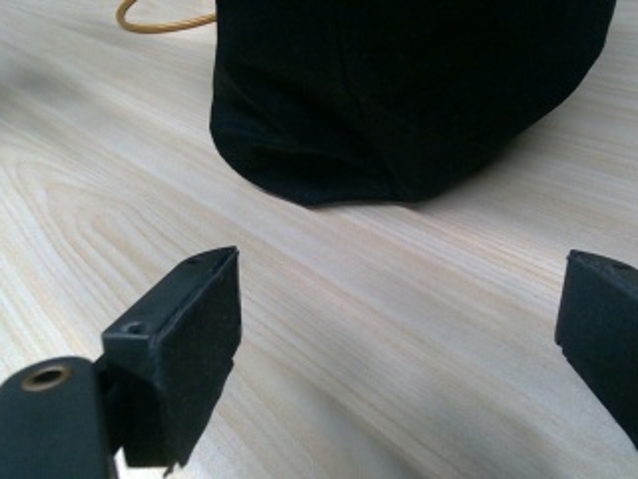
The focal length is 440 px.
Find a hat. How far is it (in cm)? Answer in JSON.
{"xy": [403, 90], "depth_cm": 14.1}
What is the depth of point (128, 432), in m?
0.07
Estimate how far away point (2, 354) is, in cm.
16.8
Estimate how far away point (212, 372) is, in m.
0.08
